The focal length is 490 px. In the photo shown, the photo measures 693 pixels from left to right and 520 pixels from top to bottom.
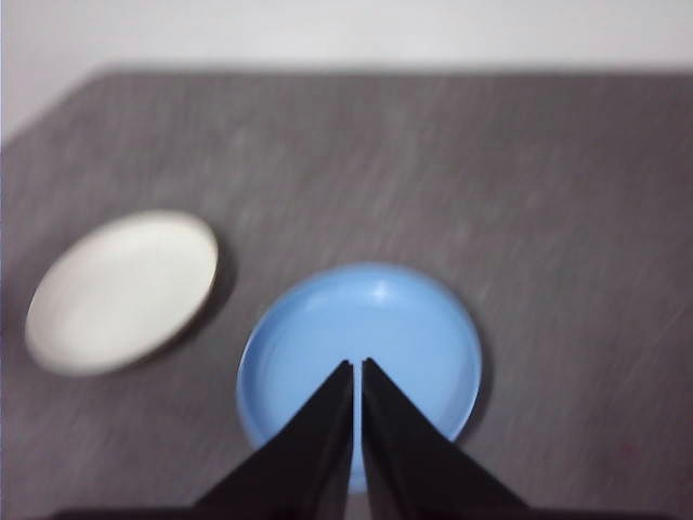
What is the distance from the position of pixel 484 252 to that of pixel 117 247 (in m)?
0.411

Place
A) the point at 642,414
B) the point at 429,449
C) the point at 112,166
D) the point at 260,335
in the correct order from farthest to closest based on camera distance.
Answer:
the point at 112,166
the point at 260,335
the point at 642,414
the point at 429,449

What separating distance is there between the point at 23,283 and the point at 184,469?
0.342 metres

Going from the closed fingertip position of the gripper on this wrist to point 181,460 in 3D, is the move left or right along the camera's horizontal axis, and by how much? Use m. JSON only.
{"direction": "left", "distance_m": 0.141}

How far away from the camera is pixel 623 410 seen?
1.196 feet

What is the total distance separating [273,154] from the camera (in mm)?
653

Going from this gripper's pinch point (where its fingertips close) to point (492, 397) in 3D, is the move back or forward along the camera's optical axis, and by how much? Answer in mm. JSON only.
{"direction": "forward", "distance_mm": 264}

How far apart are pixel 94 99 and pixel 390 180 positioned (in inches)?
23.62

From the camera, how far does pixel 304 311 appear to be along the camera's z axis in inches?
18.13

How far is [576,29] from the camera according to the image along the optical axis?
0.634 meters

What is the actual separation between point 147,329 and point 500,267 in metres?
0.349

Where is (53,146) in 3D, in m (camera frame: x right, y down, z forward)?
(-0.473, -0.176, 0.770)

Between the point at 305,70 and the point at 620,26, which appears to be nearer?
the point at 620,26

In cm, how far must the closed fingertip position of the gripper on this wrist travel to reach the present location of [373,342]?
31.2

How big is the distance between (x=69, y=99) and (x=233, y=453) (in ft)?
2.537

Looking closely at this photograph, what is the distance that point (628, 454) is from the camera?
0.344 meters

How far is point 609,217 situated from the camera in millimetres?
485

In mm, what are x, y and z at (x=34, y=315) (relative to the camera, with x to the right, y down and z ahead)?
(-322, 58, 492)

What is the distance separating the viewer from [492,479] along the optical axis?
7.3 cm

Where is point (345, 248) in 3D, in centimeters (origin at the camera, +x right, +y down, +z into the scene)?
(-1.0, -1.0, 51.8)

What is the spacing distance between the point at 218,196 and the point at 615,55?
547mm

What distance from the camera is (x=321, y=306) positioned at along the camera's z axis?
18.23 inches

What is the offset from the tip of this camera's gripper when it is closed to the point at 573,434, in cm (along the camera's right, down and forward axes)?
(15.8, 9.9, 23.6)

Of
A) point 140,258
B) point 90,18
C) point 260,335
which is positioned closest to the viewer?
point 260,335

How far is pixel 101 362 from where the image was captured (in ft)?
1.475

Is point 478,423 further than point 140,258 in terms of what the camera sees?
No

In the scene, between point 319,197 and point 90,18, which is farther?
point 90,18
